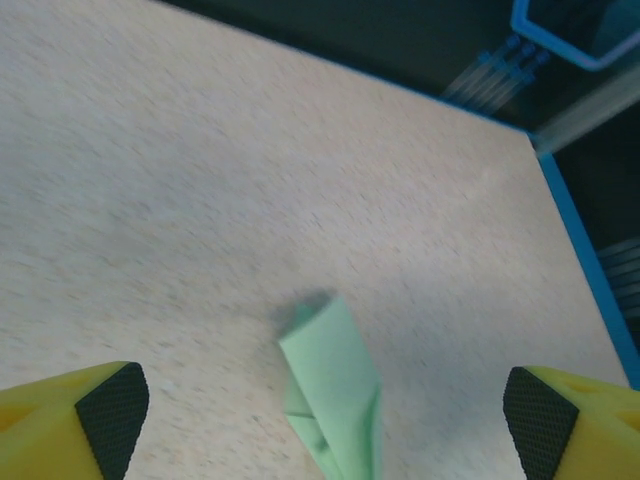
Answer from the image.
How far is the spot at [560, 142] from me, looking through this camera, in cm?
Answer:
77.9 centimetres
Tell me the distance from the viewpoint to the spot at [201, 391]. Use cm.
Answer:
29.8 centimetres
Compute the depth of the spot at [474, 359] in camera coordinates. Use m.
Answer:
0.446 metres
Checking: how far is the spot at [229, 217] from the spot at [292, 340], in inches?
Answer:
5.1 inches
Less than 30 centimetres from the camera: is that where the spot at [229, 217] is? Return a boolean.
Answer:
false
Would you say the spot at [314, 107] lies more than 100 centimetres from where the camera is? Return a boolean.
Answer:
false
